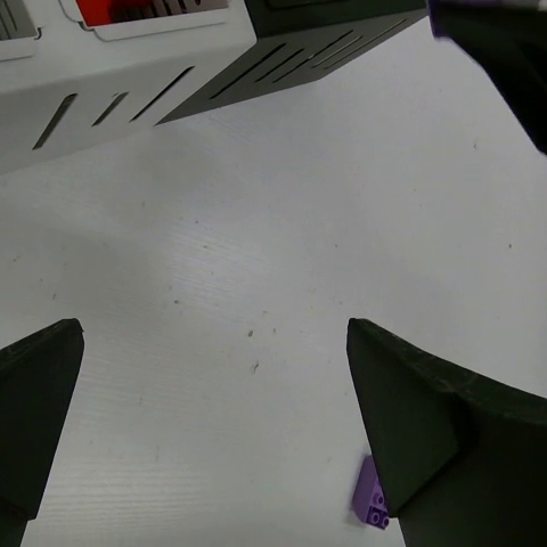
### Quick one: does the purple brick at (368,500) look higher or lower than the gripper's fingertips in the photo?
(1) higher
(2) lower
2

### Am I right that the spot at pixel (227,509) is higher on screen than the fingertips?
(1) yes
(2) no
2

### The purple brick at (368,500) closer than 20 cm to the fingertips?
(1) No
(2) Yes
1

